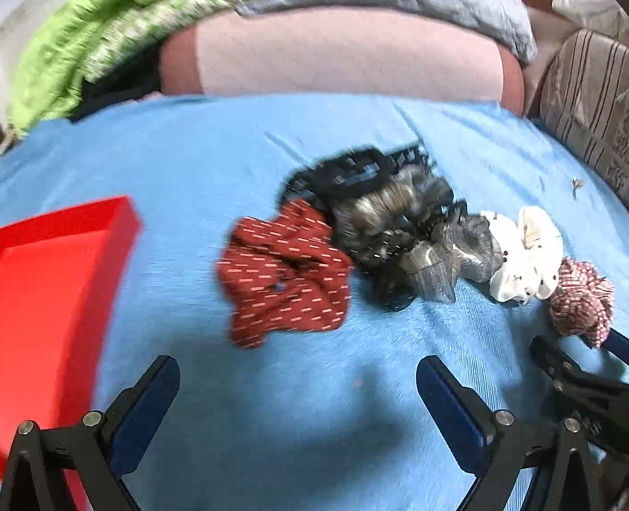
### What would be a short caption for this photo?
Robot grippers near scrunchies on blue cloth

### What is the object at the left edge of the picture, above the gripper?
A red box or tray

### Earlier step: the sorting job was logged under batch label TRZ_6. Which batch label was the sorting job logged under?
The sorting job was logged under batch label TRZ_6.

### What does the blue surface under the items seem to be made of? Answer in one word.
Fabric

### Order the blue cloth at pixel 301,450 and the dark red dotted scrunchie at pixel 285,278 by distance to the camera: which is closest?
blue cloth

